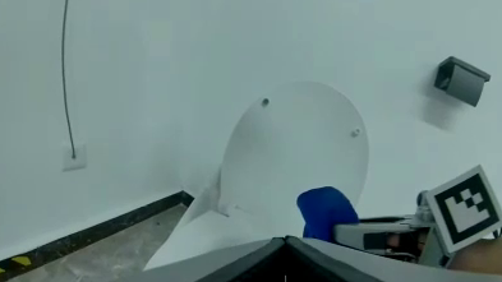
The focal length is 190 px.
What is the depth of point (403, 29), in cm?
62.1
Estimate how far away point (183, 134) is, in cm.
97.6
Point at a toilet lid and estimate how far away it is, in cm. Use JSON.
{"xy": [299, 139], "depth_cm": 50.2}
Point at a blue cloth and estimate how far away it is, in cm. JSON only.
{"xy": [325, 207], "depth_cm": 25.8}
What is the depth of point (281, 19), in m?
0.771
